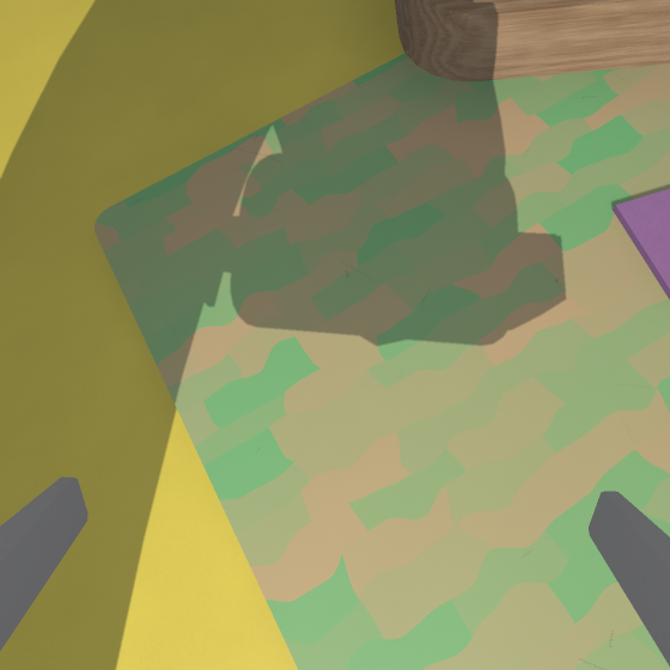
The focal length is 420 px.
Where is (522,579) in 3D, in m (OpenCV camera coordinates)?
(0.057, 0.075, 0.127)

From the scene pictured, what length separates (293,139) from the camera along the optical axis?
0.626 feet

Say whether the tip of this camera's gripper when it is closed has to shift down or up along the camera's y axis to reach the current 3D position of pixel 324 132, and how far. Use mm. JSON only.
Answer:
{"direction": "up", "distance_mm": 127}

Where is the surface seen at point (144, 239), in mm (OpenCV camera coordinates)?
(-82, -41, 179)

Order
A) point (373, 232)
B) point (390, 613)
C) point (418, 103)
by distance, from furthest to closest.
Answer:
point (418, 103), point (373, 232), point (390, 613)

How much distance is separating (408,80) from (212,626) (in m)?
0.234

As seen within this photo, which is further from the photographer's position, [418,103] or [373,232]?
[418,103]

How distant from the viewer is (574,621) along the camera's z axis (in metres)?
0.123

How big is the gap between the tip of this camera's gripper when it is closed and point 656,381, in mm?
126

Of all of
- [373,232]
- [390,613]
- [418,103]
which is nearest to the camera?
[390,613]

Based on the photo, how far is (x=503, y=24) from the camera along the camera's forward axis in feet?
0.557

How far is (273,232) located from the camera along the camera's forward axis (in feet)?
0.574

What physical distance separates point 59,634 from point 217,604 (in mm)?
52

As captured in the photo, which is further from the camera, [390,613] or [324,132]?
[324,132]

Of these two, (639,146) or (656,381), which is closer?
(656,381)

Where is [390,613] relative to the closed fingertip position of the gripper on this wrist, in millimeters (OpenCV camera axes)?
(17, 50, 42)

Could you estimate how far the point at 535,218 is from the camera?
0.168 meters

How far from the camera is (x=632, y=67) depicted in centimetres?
19.0

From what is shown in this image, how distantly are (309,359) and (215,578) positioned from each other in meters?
0.079

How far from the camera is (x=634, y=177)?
0.171 meters

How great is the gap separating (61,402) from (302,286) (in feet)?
0.337

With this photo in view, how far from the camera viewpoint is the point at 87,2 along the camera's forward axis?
0.783ft

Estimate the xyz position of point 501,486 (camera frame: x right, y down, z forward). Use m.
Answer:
(0.055, 0.049, 0.136)

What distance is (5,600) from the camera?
0.218 feet

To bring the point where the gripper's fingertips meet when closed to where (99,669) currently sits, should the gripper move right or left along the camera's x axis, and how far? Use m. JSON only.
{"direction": "left", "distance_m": 0.074}

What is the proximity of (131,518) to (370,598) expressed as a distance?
8.5 cm

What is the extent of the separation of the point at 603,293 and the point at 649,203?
4.3 cm
